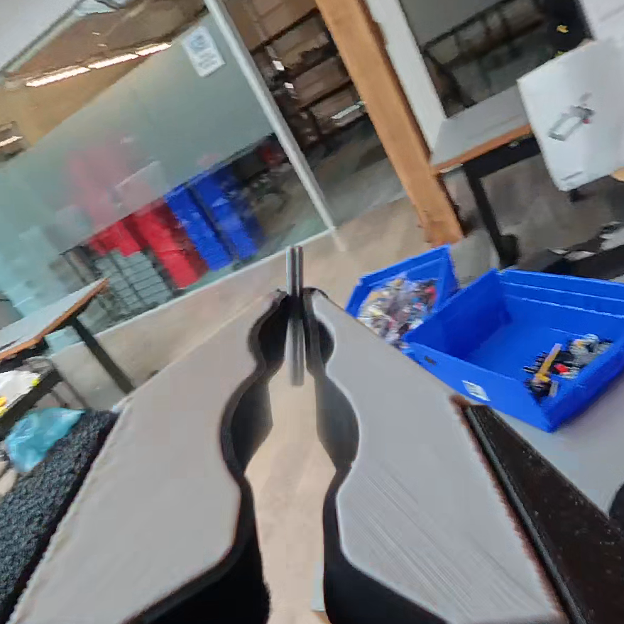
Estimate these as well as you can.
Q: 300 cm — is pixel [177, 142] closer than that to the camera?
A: no
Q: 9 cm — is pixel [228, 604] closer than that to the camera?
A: yes
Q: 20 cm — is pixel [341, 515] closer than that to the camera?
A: yes
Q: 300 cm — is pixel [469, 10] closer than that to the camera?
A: no
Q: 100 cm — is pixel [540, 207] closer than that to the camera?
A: no
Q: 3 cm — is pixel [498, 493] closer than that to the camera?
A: no
